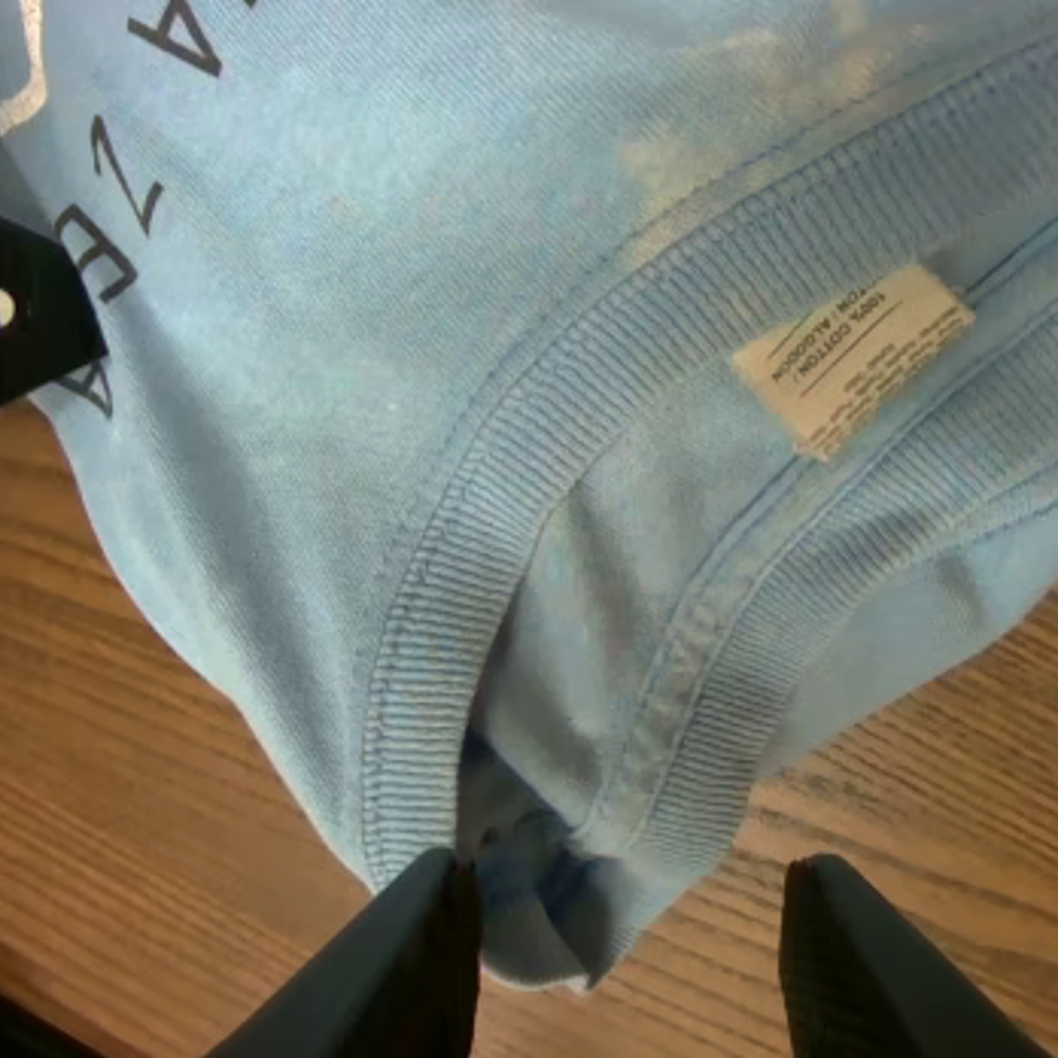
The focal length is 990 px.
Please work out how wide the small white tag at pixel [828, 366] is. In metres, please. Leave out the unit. 0.015
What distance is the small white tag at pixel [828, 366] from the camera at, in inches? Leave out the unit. 5.2
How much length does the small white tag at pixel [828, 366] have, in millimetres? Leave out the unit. 27
